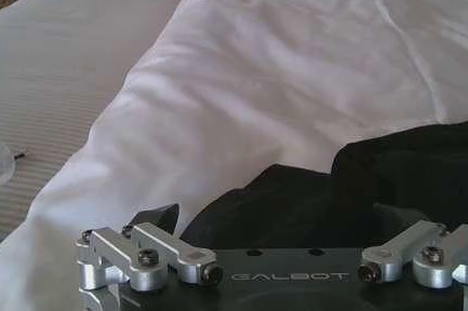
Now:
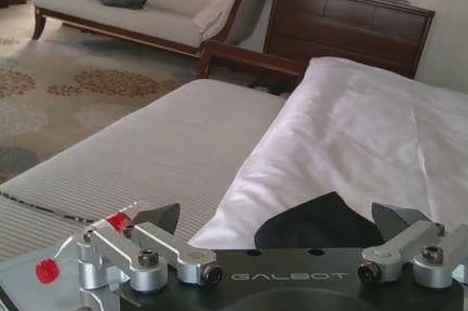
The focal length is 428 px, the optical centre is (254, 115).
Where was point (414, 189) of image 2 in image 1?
[388, 46]
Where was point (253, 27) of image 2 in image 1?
out of view
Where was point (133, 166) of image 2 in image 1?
out of view
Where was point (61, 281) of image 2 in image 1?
out of view
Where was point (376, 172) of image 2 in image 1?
[330, 32]
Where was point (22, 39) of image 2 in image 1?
out of view
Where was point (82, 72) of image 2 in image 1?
out of view
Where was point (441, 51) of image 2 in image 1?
out of view
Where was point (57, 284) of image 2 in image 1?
out of view
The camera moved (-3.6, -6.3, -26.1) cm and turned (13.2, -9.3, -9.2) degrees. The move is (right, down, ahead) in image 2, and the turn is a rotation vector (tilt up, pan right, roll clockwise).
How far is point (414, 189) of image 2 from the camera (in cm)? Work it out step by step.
Same point in image 1: (388, 46)
Lens distortion: small
Corrected for the turn = (388, 46) rotated by (-13.2, 9.3, 9.2) degrees = (470, 173)
Shift in x = 470 - 414 = 56 px
Pixels from centre = 470 - 254 = 216 px
Depth = (focal length × move right - pixels from centre × move ahead) / shift = (428 × (-3.6) - 216 × (-26.1)) / 56 = (-1540.8 - (-5637.6)) / 56 = 4096.8 / 56 = 73.2 cm
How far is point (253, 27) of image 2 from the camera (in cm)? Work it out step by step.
Same point in image 1: out of view, so can't triangulate
Depth ≈ 352.6 cm
